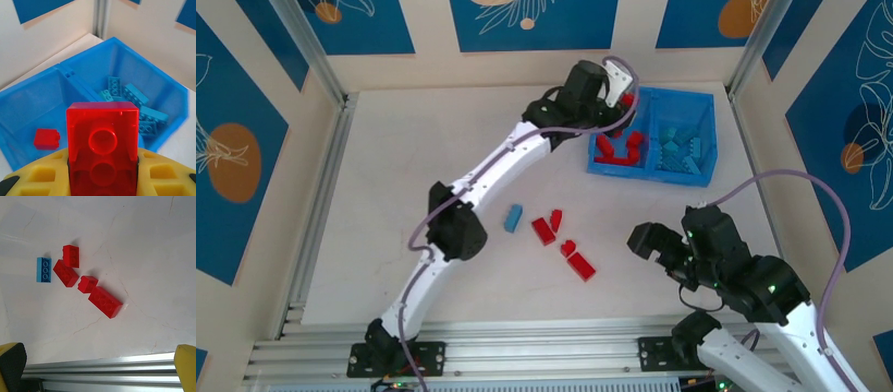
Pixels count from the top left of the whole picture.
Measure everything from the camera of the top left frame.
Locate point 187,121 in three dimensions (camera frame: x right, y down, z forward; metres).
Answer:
(0.220, 0.058, 0.389)

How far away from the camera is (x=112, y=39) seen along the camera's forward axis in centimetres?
37.1

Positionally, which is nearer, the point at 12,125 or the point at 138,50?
the point at 12,125

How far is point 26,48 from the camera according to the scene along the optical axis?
0.399m

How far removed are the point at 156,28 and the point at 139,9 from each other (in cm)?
7.2

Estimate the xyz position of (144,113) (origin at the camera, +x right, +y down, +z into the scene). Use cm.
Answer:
(10.2, 3.5, 35.2)

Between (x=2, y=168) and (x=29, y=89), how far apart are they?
0.157 meters

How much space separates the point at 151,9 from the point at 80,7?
0.202m

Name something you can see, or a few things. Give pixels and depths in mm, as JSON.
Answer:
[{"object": "red lego", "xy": [102, 141], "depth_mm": 72}]

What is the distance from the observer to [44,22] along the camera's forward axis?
39.9 cm

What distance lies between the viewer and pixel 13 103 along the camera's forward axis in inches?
11.09

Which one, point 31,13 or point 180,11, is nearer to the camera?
point 31,13

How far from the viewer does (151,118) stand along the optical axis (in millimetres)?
352

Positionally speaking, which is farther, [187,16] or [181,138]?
[187,16]

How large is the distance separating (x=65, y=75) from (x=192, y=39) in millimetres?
350

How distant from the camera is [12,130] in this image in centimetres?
32.8

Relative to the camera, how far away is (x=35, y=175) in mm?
65

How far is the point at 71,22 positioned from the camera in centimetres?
47.2
